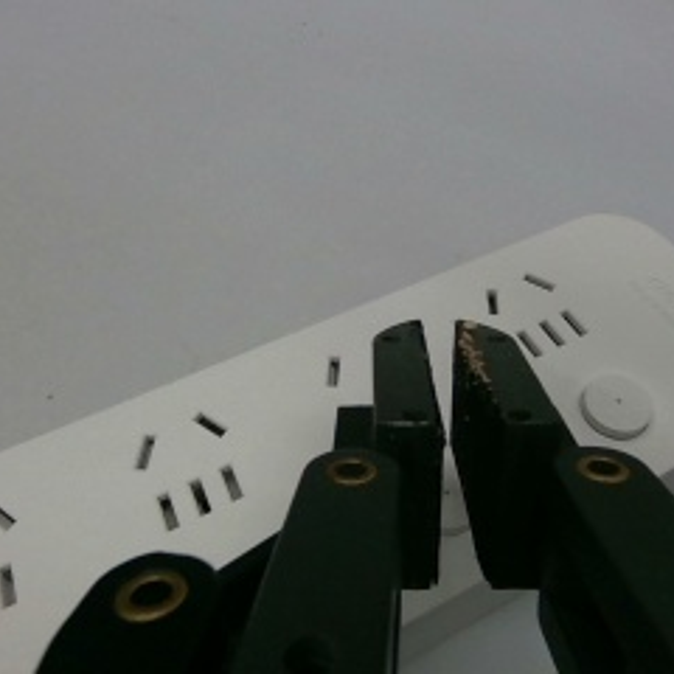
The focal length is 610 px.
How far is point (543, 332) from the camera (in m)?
0.137
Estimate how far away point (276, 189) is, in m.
0.210
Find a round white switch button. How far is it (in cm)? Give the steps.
Pixel: (616, 400)
Edge pixels: (590, 381), (640, 430)
Apparent size = √((640 − 590)² + (430 − 381)²) = 70 px
True size ≈ 1.4 cm
Distance = focal length × true size ÷ apparent size = 610 × 1.4 ÷ 70 = 12.2 cm
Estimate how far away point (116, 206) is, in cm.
20.5
